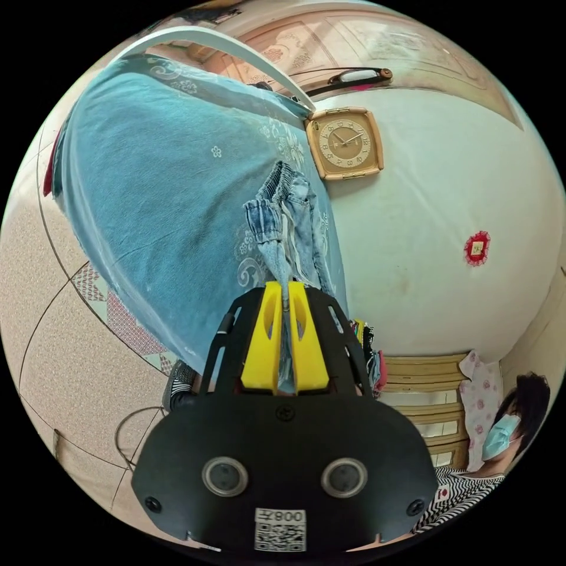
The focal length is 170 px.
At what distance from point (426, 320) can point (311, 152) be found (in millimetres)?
1776

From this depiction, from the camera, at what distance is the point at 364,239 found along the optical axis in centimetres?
110.3

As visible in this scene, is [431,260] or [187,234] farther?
[431,260]

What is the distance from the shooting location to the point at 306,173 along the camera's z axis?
64.1 centimetres

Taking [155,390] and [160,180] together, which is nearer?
[160,180]

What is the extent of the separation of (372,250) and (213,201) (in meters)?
1.19

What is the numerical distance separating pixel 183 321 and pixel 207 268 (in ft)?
0.30

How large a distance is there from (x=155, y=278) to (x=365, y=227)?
1.21m

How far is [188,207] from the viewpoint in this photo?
7.90 inches

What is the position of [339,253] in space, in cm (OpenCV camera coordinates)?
(41.7, -24.8, 120.5)

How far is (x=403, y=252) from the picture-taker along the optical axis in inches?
40.61

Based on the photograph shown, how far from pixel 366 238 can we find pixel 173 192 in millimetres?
1203

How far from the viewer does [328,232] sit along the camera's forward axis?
92.0 centimetres

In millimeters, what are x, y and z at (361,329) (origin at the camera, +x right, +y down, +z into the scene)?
(665, 382, 1329)

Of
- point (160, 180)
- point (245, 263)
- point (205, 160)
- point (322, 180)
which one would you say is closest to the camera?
point (160, 180)

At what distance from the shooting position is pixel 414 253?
997 millimetres

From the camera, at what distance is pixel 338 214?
1.07 metres

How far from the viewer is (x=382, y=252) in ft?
3.62

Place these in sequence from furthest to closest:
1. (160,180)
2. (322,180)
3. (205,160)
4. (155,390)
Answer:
1. (322,180)
2. (155,390)
3. (205,160)
4. (160,180)

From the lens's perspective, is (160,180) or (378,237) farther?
(378,237)

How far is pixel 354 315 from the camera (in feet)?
5.33

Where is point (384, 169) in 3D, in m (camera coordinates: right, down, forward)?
(0.613, -0.716, 0.753)

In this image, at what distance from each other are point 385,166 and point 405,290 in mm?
1005
